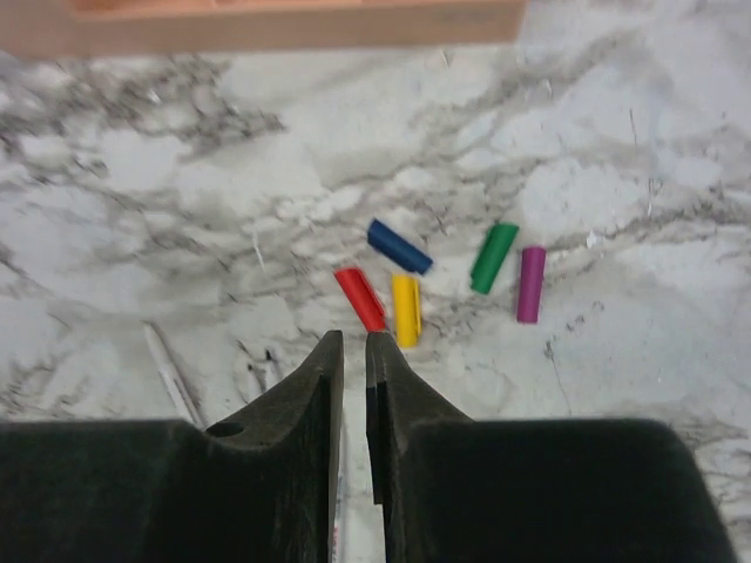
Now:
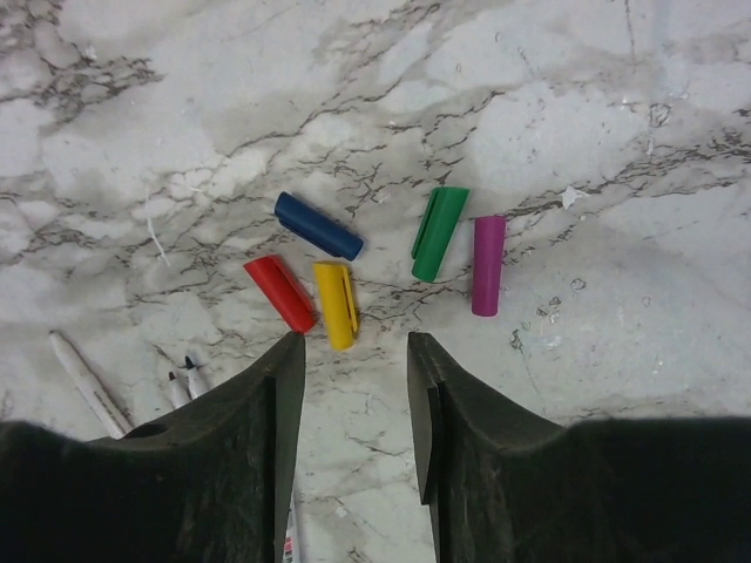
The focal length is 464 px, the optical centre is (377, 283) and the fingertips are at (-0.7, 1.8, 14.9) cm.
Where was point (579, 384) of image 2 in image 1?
[598, 390]
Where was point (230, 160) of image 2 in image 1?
[332, 192]
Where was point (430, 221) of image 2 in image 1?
[486, 249]
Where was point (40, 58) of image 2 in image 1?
[194, 107]
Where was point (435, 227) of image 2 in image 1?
[490, 254]
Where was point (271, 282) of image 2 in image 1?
[355, 289]
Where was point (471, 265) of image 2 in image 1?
[516, 286]
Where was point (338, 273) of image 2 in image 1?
[410, 286]
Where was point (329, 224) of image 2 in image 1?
[407, 246]
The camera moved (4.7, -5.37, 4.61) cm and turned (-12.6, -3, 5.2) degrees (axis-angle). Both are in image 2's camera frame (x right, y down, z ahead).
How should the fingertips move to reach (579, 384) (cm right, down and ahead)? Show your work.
Match in image 1: (598, 390)
Lens distortion: small
Corrected for the turn = (598, 390) rotated by (12.6, 3, -5.2) degrees = (628, 266)
Shift in y = 266 − 384 = -118 px
Pixels from centre = 266 − 283 = -17 px
Depth = (focal length × move down − pixels from centre × move ahead) / shift = (464 × (-5.37) − (-17) × 4.61) / (-118) = (-2491.68 − (-78.37)) / (-118) = -2413.31 / (-118) = 20.5 cm
Right of the camera = (x − centre x) × depth / focal length = (579 − 377) × 20.5 / 464 = 8.9 cm
Down from the camera = (y − centre y) × depth / focal length = (384 − 283) × 20.5 / 464 = 4.5 cm
Offset = (right, down, depth) − fingertips = (8.9, 4.5, 20.5) − (-0.7, 1.8, 14.9) = (9.6, 2.7, 5.6) cm
Would the fingertips close on that exact spot? no
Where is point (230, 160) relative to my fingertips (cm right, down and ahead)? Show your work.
Match in image 1: (332, 192)
Lens distortion: small
Corrected for the turn = (332, 192) rotated by (12.6, 3, -5.2) degrees = (341, 84)
Shift in x = 341 − 230 = 111 px
Pixels from centre = 341 − 377 = -36 px
Depth = (focal length × move right − pixels from centre × move ahead) / shift = (464 × 4.7 − (-36) × 4.61) / 111 = (2180.8 − (-165.96)) / 111 = 2346.76 / 111 = 21.1 cm
Right of the camera = (x − centre x) × depth / focal length = (230 − 377) × 21.1 / 464 = -6.7 cm
Down from the camera = (y − centre y) × depth / focal length = (160 − 283) × 21.1 / 464 = -5.6 cm
Offset = (right, down, depth) − fingertips = (-6.7, -5.6, 21.1) − (-0.7, 1.8, 14.9) = (-6.0, -7.4, 6.2) cm
Would the fingertips close on that exact spot? no
